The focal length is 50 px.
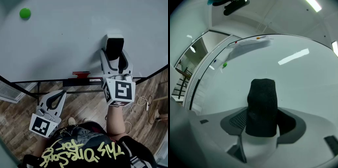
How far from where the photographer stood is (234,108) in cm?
12.4

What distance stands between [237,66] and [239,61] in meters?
0.025

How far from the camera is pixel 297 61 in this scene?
0.351 ft

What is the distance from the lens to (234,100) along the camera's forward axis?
129mm

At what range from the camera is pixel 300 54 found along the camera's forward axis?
115 millimetres

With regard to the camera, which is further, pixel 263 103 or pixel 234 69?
pixel 234 69

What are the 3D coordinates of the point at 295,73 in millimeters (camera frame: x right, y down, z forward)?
(103, -26, 98)

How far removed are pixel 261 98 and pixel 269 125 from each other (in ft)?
0.168

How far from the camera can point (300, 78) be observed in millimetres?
89

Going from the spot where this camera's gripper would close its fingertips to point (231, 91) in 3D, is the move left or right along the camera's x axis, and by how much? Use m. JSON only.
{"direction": "left", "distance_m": 0.076}

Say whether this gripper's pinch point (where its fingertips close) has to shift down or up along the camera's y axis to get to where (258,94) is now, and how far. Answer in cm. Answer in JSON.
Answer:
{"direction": "up", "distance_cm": 2.8}

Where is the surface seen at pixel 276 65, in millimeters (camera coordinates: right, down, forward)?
(62, -52, 126)

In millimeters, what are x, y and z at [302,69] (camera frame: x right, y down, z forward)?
(130, -39, 93)

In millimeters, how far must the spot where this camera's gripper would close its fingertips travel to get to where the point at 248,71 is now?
103

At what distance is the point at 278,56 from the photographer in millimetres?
138

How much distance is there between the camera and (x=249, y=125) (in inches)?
3.10

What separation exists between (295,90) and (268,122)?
0.279 ft

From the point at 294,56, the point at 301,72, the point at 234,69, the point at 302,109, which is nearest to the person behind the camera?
the point at 302,109

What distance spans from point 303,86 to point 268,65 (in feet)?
0.355

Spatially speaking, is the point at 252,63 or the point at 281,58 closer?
the point at 281,58

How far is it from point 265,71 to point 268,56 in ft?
0.228

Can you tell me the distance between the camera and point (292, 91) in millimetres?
87

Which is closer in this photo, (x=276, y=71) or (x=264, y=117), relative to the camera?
(x=264, y=117)

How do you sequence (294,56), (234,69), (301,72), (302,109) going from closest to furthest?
1. (302,109)
2. (301,72)
3. (294,56)
4. (234,69)

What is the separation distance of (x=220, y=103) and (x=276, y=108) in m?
0.162

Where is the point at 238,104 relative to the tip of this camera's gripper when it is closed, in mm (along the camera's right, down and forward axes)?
(-50, 3, 13)

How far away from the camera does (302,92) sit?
77 mm
